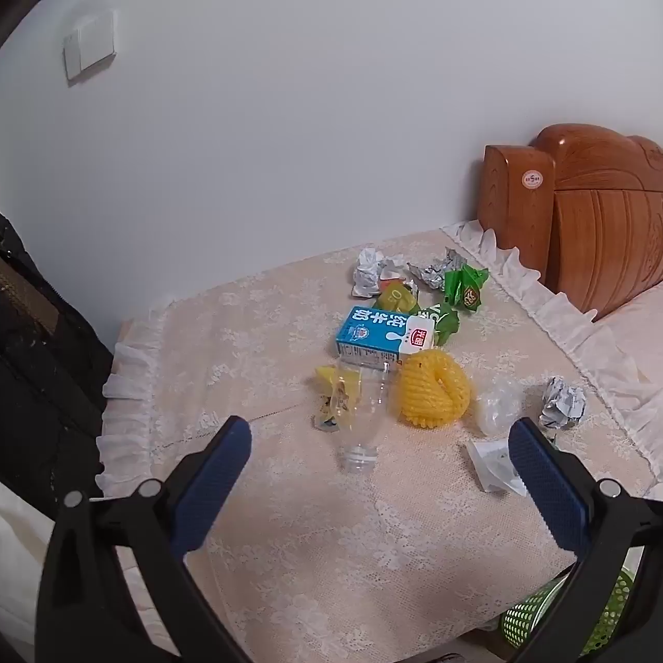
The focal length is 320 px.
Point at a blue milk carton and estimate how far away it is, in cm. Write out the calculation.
Position in the image: (372, 336)
Opposite edges: (338, 333), (432, 340)
Size in the image = √((432 − 338)² + (340 − 333)²) = 94 px
Real size ≈ 11.1 cm
Distance = focal length × real size / size in the image = 320 × 11.1 / 94 = 37.8 cm
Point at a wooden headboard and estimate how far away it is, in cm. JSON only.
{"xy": [596, 208], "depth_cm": 58.2}
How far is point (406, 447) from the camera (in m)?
0.311
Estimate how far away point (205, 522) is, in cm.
6.6
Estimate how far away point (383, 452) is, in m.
0.308
